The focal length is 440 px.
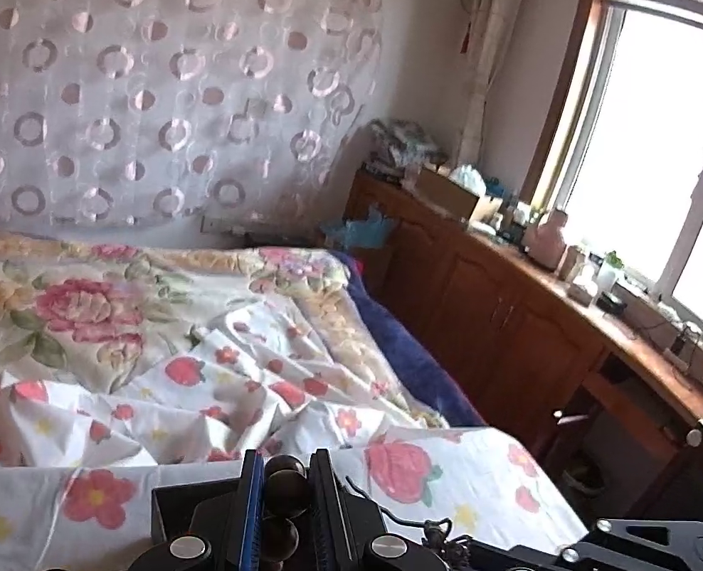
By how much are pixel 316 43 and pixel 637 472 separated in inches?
87.12

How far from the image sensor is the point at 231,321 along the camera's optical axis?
3.300 ft

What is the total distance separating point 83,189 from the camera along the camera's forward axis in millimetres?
1610

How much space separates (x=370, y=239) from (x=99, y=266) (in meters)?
1.176

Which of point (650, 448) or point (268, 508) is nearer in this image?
point (268, 508)

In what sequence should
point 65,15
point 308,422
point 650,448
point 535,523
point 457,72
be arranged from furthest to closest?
point 457,72 → point 65,15 → point 650,448 → point 308,422 → point 535,523

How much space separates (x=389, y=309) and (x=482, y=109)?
109.9 cm

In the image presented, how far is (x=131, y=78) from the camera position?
59.09 inches

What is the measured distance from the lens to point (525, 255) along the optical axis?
167.2 centimetres

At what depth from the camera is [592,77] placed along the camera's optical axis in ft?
5.481

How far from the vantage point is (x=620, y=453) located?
138.8 cm

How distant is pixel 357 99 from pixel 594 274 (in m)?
1.342

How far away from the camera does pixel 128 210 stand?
5.803 feet

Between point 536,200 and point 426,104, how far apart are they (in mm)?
813

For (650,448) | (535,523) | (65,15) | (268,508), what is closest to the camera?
(268,508)

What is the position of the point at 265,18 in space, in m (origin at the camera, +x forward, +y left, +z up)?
(1.643, 0.324, 1.194)

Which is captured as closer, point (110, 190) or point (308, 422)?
point (308, 422)

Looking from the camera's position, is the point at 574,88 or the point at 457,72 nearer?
the point at 574,88

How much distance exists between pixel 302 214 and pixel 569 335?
1.411 m

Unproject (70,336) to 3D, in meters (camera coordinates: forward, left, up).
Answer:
(0.750, 0.563, -0.088)

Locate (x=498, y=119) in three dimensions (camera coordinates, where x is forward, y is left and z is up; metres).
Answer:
(2.012, -0.751, 0.849)

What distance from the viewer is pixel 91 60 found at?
1373mm

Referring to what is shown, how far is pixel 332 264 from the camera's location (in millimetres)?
1411
